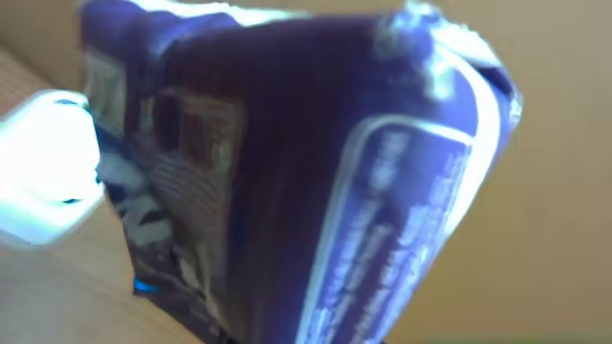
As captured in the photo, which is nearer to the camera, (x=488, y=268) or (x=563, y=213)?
(x=563, y=213)

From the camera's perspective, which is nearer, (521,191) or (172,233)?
(172,233)

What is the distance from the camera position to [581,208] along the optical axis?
38.9 centimetres

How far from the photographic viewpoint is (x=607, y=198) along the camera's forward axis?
0.375 meters

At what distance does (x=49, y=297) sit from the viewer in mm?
292

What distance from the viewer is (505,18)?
274 millimetres

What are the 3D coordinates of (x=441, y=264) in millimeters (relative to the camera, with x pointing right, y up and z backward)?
(223, -151, -498)

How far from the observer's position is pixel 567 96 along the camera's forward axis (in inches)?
12.10

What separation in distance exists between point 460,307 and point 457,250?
0.539ft

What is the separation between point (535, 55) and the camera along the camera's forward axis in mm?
288

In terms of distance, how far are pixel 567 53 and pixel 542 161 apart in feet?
0.420

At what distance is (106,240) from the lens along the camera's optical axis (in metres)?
0.349

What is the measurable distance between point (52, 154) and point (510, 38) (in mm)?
429

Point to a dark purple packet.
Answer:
(288, 182)

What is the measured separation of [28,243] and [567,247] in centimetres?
65.1

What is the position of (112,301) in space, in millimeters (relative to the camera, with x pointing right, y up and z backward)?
(-206, -142, -332)

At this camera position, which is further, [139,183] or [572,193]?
[572,193]

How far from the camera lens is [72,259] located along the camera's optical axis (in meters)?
0.317
